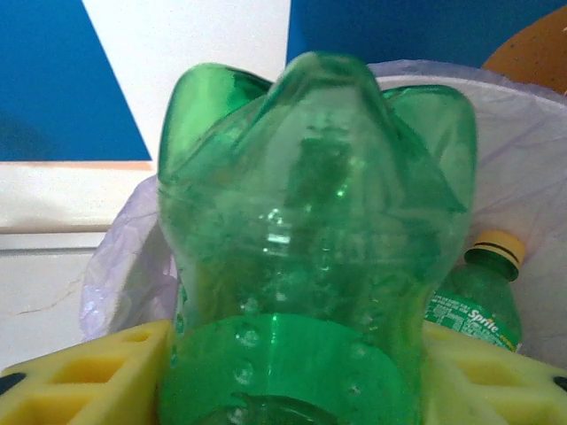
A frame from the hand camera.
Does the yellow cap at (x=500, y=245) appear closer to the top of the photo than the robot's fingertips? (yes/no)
Yes.
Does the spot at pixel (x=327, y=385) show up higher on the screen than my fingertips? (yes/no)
No.
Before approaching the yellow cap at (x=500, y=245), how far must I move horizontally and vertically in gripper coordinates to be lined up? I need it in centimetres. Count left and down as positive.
-13.5, 4.4
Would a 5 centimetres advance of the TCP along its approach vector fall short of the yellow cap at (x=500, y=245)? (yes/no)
Yes.
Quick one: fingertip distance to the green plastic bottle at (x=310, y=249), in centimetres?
3.8
